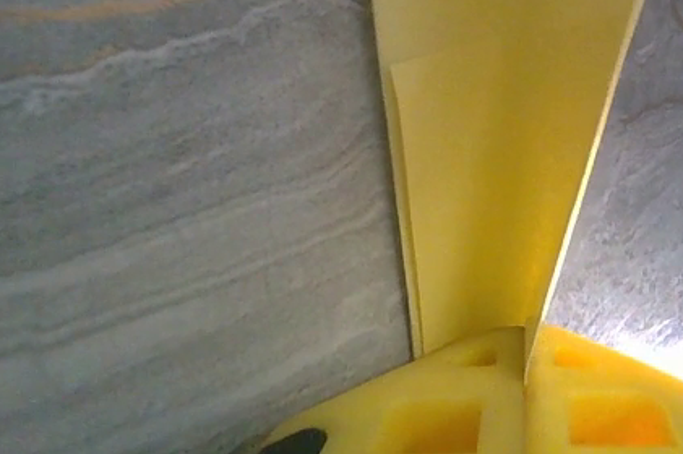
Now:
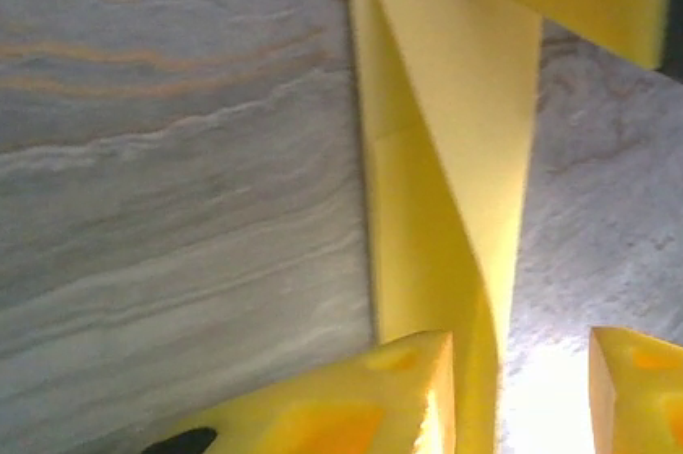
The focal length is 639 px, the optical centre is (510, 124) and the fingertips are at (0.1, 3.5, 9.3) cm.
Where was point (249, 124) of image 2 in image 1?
[214, 61]
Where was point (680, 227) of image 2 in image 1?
out of view
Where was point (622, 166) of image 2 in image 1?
out of view
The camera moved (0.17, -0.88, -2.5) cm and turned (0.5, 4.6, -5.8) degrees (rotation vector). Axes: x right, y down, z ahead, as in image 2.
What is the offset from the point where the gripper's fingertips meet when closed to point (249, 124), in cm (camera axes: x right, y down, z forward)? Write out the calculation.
Same point in image 1: (214, 61)
Lens distortion: small
Without the rotation = (214, 61) rotated by (-0.5, -4.6, 5.8) degrees = (158, 31)
Disparity in y = 31 - 124 = -93 px
Pixels from centre = 31 - 124 = -93 px
Depth = (focal length * move down - pixels from centre * move ahead) / disparity = (639 * (-0.88) - (-93) * (-2.5)) / (-93) = (-562.32 - 232.5) / (-93) = -794.82 / (-93) = 8.5 cm
Right of the camera = (x - centre x) * depth / focal length = (249 - 510) * 8.5 / 639 = -3.5 cm
Down from the camera = (y - centre y) * depth / focal length = (124 - 124) * 8.5 / 639 = 0.0 cm
From the fingertips = (right, down, depth) - fingertips = (-3.5, 0.0, 8.5) - (0.1, 3.5, 9.3) = (-3.6, -3.5, -0.8) cm
Between the fingers? no
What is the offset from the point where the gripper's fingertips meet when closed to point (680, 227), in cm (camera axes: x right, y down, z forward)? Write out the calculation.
Same point in image 1: out of view, so can't triangulate
Depth ≈ 21.1 cm
Right of the camera = (x - centre x) * depth / focal length = (680 - 510) * 21.1 / 639 = 5.6 cm
Down from the camera = (y - centre y) * depth / focal length = (227 - 124) * 21.1 / 639 = 3.4 cm
From the fingertips = (right, down, depth) - fingertips = (5.6, 3.4, 21.1) - (0.1, 3.5, 9.3) = (5.5, -0.1, 11.8) cm
Between the fingers? no
